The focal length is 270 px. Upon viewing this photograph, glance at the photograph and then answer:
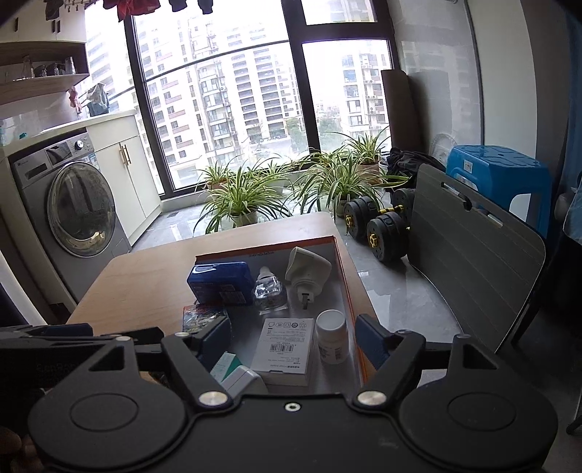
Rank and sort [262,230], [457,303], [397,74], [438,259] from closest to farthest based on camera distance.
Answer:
[262,230], [457,303], [438,259], [397,74]

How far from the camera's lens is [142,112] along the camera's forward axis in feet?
5.258

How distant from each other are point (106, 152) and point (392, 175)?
1.594 meters

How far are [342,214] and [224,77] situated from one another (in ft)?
4.184

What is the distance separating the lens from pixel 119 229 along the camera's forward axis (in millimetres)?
1323

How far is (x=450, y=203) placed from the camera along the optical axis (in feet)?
2.215

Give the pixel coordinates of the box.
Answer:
[346,291]

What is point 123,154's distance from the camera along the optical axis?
1421mm

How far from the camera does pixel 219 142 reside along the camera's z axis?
1.807m

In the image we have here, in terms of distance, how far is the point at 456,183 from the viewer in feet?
2.084

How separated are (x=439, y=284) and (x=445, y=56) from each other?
116.1 cm

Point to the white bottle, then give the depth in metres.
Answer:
[332,341], 0.251 metres

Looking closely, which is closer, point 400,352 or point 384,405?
point 384,405

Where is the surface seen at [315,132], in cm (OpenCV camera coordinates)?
(16.2, -86.3, 177.5)

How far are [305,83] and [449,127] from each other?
99.2 centimetres

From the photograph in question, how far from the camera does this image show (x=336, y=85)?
1.602 m

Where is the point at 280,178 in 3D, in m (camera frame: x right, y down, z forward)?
(-0.072, -0.454, 1.557)

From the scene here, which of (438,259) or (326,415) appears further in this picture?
(438,259)

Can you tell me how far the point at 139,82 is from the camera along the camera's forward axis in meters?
1.467
